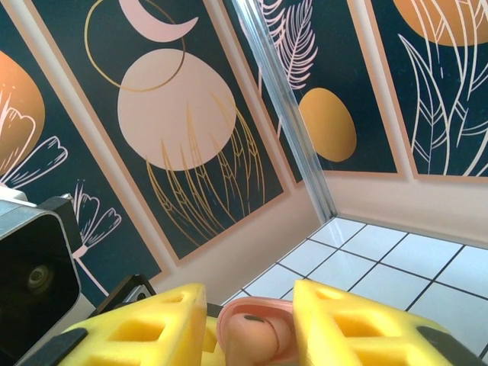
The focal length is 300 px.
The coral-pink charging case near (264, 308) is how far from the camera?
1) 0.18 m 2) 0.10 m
2)

